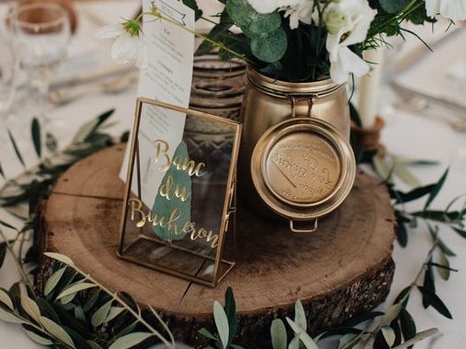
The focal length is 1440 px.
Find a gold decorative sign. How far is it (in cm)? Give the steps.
Location: (180, 192)
Opposite edges: (178, 107), (185, 278)
Size in the image = sqrt((185 - 178)^2 + (278 - 107)^2) = 171 px
True size ≈ 15.3 cm
Distance = focal length * true size / size in the image = 1440 * 15.3 / 171 = 128.8 cm
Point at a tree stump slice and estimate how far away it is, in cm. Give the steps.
Location: (261, 256)
Opposite edges: (35, 235), (391, 276)
Size in the image = sqrt((391 - 35)^2 + (276 - 235)^2) = 358 px
True size ≈ 32.4 cm
Distance = focal length * true size / size in the image = 1440 * 32.4 / 358 = 130.3 cm
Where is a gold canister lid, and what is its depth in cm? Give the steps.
Location: (303, 168)
Opposite edges: (252, 156), (354, 180)
Size in the image = sqrt((354 - 252)^2 + (180 - 156)^2) = 105 px
True size ≈ 9.4 cm
Distance = focal length * true size / size in the image = 1440 * 9.4 / 105 = 128.9 cm
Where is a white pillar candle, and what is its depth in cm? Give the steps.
Location: (370, 87)
Opposite edges: (365, 127), (377, 47)
Size in the image = sqrt((377 - 365)^2 + (127 - 47)^2) = 81 px
True size ≈ 8.5 cm
Distance = focal length * true size / size in the image = 1440 * 8.5 / 81 = 151.1 cm
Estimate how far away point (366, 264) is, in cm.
129.2
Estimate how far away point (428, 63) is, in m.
1.825
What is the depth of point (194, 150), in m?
1.282
